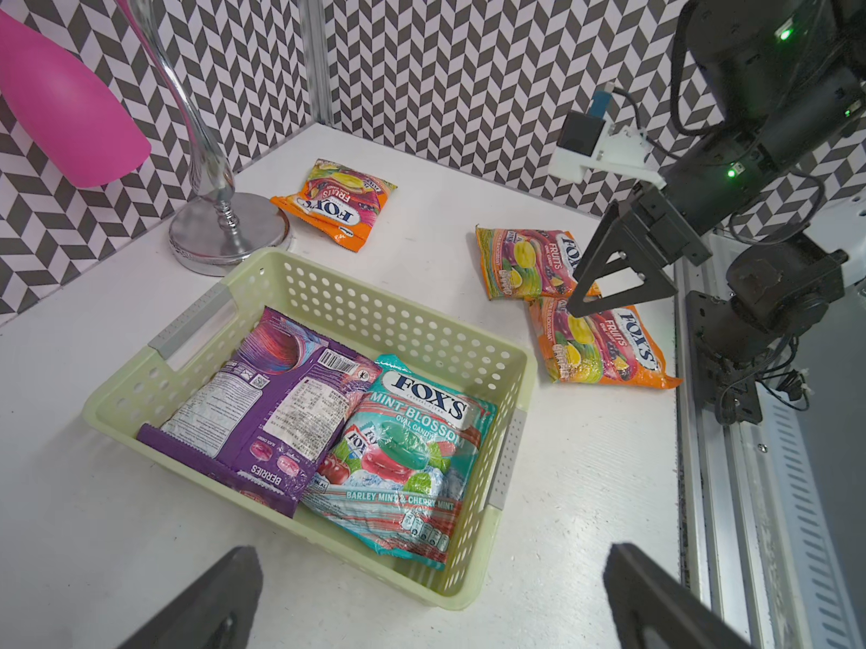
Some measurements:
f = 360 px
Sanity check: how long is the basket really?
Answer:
~12 inches
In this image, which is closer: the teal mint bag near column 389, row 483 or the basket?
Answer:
The teal mint bag
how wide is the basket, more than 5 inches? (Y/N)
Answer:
Y
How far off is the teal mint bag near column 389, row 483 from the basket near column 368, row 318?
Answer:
~6 inches
